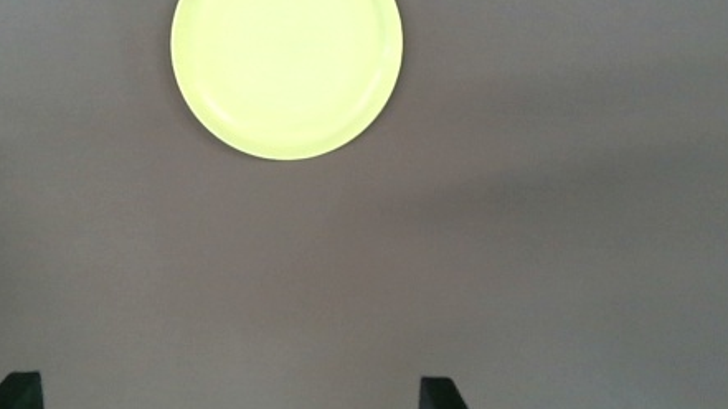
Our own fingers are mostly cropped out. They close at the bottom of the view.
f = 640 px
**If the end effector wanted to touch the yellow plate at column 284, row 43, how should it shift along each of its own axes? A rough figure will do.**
0.02 m right, then 0.11 m up, then 0.37 m forward.

